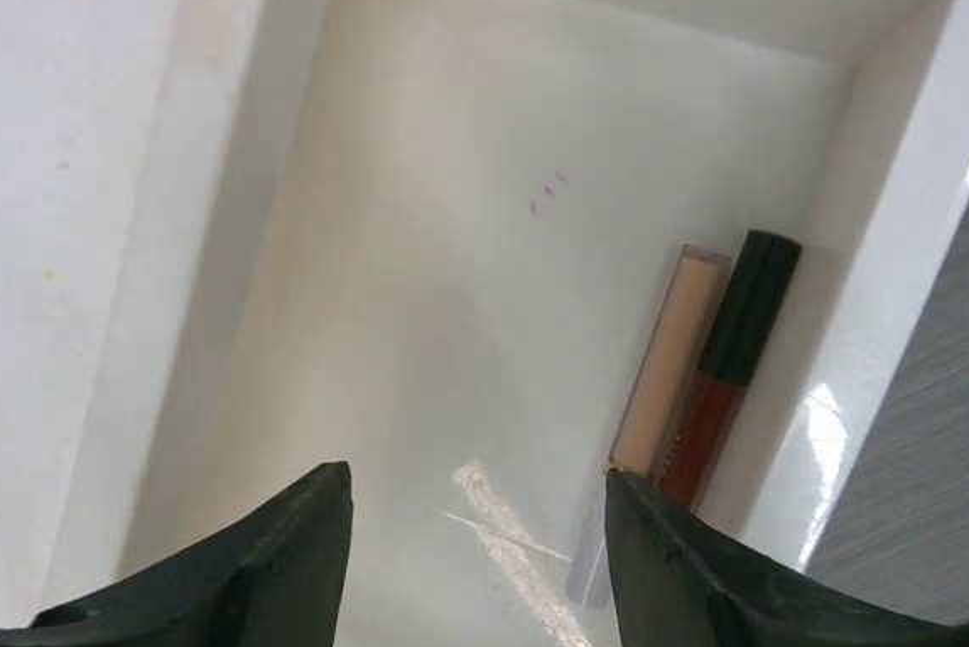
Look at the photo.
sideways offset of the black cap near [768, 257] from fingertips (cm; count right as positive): +7.2
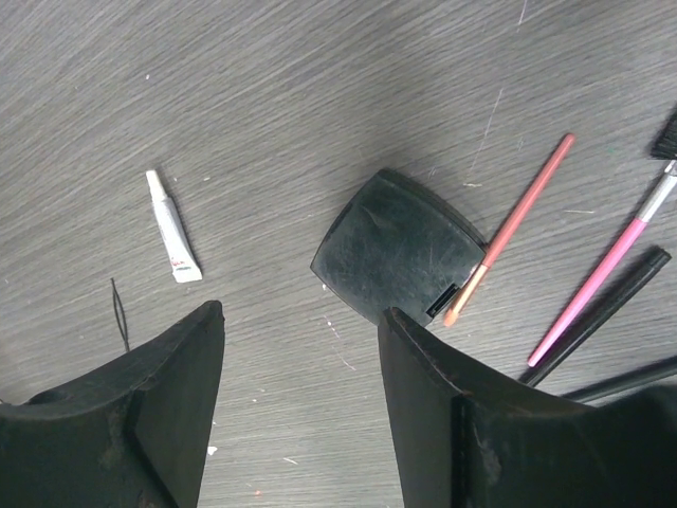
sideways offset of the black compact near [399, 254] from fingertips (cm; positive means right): +4.6
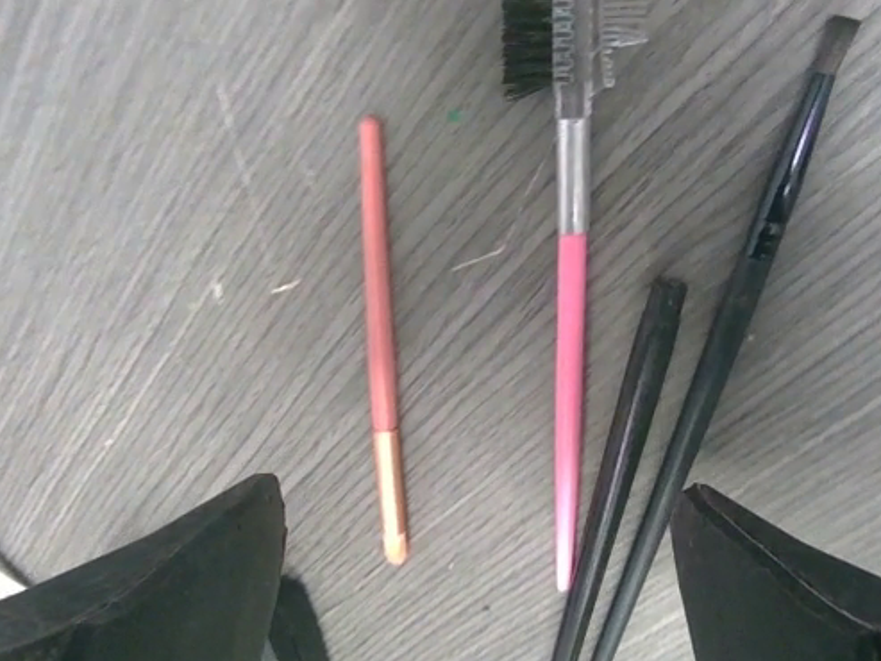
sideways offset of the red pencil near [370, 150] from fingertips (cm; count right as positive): -2.0
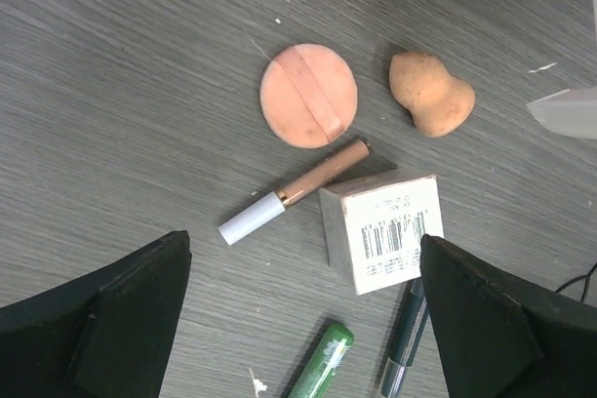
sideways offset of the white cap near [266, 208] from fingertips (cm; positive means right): -2.3
